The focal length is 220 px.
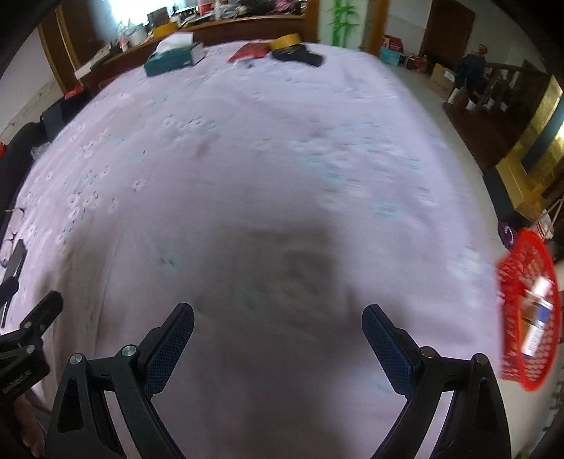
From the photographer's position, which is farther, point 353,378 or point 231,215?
point 231,215

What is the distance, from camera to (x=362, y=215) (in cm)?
15.8

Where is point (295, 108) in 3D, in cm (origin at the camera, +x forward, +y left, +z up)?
(22.6, -2.1, 16.5)

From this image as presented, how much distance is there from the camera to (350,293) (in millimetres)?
133

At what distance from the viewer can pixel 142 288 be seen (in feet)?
0.45

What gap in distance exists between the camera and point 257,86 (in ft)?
0.85

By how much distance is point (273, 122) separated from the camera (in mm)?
212

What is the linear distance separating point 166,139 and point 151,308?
0.19 metres

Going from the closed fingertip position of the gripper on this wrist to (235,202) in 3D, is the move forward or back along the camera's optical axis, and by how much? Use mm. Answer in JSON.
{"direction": "forward", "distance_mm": 37}

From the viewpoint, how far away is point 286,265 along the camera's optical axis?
14.3 cm

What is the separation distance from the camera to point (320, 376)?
0.11 meters

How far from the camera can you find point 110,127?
0.24 meters

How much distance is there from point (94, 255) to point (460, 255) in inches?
12.91

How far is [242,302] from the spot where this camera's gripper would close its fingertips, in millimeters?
24

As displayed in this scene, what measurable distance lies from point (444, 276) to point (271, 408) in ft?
0.51

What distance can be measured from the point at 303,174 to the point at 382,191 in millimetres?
71

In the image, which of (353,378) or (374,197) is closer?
(353,378)

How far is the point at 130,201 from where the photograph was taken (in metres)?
0.17

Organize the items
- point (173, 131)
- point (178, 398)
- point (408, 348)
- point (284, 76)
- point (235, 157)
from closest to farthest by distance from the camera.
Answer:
point (408, 348) → point (178, 398) → point (235, 157) → point (173, 131) → point (284, 76)

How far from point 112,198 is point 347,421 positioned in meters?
0.28

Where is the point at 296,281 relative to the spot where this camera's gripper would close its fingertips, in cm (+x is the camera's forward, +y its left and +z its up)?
(0.9, -1.1, 1.2)

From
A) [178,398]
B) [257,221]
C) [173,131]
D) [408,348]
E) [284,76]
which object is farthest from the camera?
[284,76]

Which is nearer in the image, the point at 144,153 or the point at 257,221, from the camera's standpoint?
the point at 257,221

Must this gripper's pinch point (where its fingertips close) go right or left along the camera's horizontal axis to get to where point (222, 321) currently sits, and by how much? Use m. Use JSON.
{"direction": "left", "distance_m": 0.036}

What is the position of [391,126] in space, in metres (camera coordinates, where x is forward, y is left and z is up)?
(0.214, -0.141, 0.147)

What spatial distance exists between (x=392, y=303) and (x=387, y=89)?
1.177ft

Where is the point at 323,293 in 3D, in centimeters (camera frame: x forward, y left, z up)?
(13.4, -2.9, -3.1)
